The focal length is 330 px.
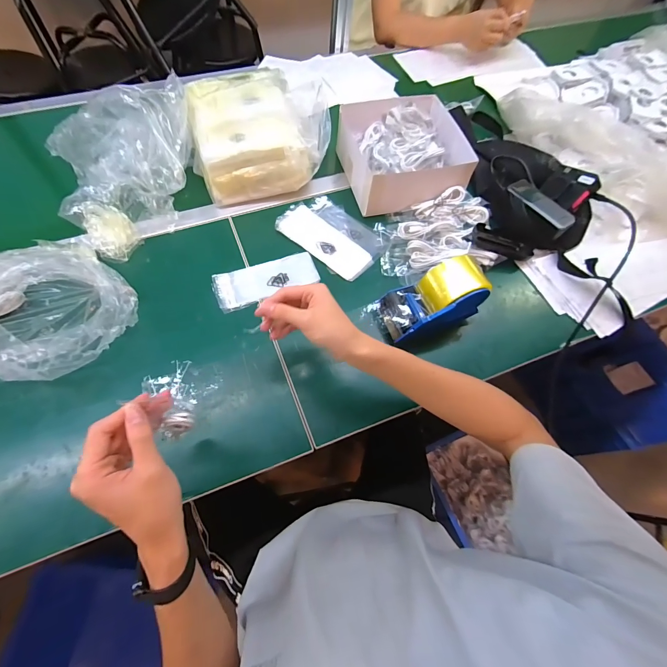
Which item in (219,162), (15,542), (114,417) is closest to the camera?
(114,417)

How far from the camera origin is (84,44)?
114.5 centimetres

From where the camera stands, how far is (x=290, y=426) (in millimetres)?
460

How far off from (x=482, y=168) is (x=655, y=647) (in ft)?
2.353

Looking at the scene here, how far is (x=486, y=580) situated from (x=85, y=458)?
0.342m

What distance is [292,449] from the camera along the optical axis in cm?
44.6

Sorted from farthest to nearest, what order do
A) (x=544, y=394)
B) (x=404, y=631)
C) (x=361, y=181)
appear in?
(x=544, y=394) → (x=361, y=181) → (x=404, y=631)

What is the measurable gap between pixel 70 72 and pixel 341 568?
1767 millimetres

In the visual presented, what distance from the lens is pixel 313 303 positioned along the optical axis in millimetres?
394

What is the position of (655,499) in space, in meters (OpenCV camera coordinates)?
(1.285, 0.665, 1.370)

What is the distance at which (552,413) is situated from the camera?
1.293 metres

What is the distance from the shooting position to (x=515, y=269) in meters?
0.618

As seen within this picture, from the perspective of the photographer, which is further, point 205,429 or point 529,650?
point 205,429

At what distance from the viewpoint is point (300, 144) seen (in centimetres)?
56.5

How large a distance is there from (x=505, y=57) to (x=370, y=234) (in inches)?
31.97

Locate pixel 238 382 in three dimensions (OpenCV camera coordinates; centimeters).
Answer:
(-14.2, 7.3, 48.1)

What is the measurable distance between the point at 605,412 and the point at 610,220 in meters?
0.749

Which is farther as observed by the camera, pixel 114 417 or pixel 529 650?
pixel 114 417

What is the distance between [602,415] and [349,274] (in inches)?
42.27

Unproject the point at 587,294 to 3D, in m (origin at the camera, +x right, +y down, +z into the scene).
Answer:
(0.425, -0.066, 0.574)

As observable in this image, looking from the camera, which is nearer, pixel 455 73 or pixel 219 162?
pixel 219 162

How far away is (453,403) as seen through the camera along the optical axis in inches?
15.99

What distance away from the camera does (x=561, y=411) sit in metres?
1.249
